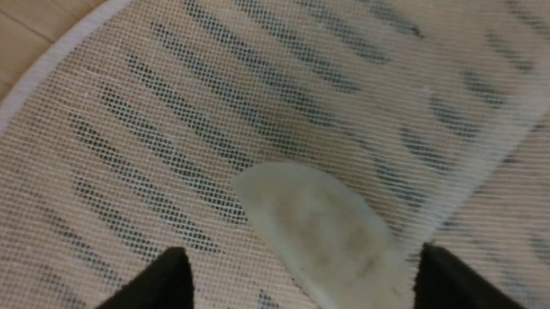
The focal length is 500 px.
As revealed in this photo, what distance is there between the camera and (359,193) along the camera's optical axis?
152 millimetres

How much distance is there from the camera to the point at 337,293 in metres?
0.148

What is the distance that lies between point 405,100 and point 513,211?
0.046 metres

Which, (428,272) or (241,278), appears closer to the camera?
(428,272)

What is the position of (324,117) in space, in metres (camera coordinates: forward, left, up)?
(0.157, -0.016, 0.012)

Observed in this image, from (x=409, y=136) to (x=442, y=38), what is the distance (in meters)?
0.033

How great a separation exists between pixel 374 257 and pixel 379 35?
0.070m

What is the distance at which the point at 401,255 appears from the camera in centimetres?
14.8

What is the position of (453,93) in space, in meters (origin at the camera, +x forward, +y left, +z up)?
(0.153, -0.056, 0.019)

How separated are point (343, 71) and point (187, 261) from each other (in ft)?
0.263

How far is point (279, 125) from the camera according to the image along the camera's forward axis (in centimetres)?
15.7

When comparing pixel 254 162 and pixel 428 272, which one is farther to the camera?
pixel 254 162

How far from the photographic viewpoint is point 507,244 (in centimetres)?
14.4

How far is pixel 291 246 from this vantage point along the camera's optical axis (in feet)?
0.498

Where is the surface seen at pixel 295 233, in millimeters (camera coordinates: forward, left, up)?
(152, -6, -24)

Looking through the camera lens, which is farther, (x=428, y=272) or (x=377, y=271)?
(x=377, y=271)

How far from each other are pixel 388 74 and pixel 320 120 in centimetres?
2.6

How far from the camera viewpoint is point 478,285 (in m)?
0.093

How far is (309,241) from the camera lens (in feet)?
0.497

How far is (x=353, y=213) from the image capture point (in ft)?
0.496

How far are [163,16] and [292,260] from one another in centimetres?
8.9
